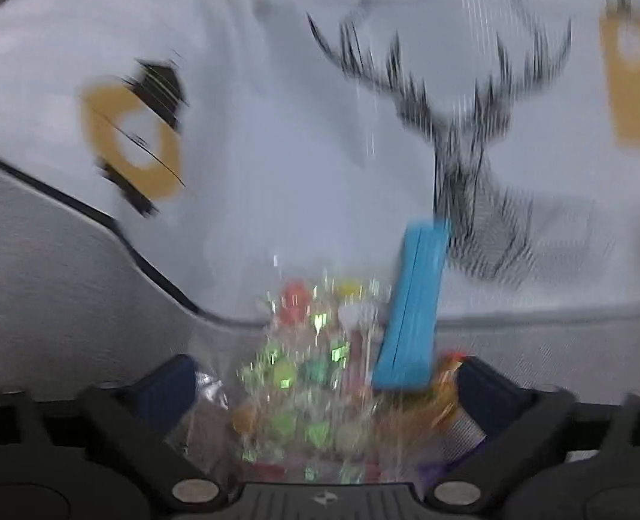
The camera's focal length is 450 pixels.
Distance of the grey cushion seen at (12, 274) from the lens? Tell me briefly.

Looks like 0.110 meters.

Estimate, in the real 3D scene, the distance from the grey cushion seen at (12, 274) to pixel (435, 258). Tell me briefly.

The distance is about 0.193 meters.

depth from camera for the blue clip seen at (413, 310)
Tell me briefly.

The blue clip seen at (413, 310) sits about 0.205 meters away.

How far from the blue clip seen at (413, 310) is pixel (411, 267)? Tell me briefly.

About 0.030 meters.

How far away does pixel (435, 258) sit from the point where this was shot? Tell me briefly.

0.229 meters from the camera.

